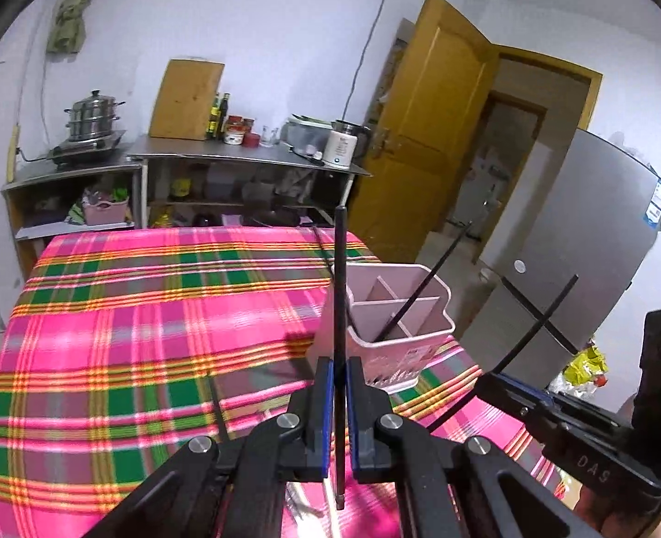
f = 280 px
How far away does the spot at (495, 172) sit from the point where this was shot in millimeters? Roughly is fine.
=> Around 3473 mm.
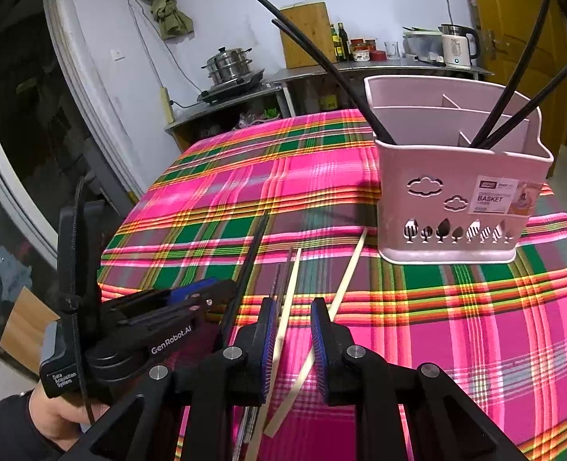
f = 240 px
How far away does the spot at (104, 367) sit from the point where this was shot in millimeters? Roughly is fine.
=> Around 85 mm.
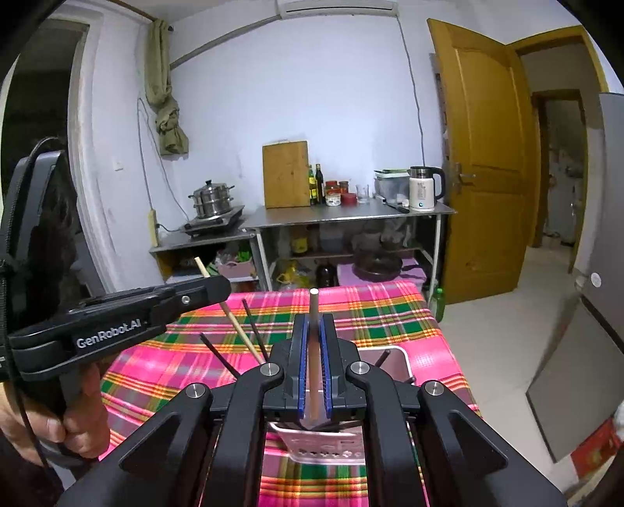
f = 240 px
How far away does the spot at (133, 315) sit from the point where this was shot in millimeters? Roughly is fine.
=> Around 79 mm.
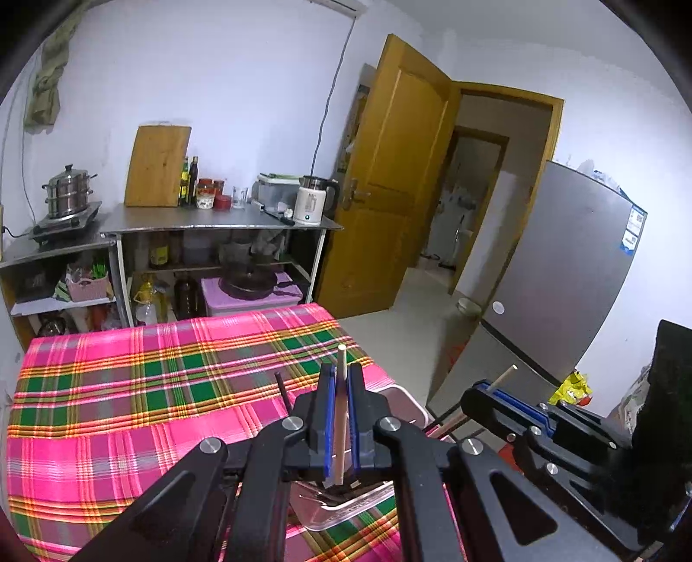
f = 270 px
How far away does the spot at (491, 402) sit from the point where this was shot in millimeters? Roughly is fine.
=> Around 121 mm.
